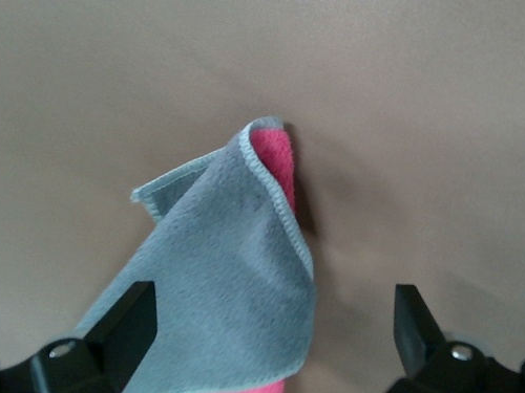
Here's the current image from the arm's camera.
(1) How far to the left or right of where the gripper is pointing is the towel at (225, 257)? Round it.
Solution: 3cm left
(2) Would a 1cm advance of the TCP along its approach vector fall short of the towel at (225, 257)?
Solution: yes
